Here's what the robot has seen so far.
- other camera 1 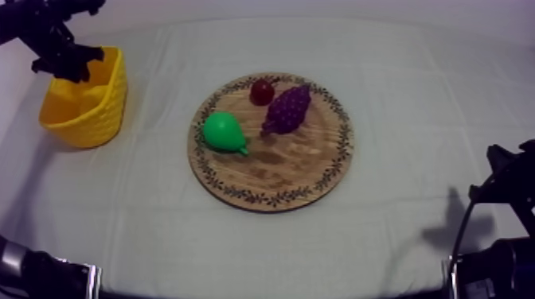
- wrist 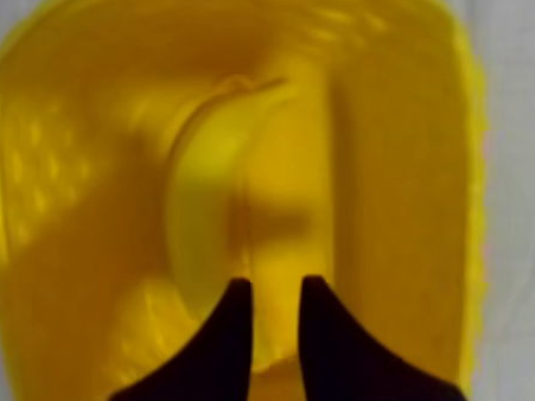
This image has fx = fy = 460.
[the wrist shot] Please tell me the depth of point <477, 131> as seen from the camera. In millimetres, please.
That's 258 mm.
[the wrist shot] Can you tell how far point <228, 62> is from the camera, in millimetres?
232 mm from the camera.
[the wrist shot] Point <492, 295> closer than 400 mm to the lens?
Yes
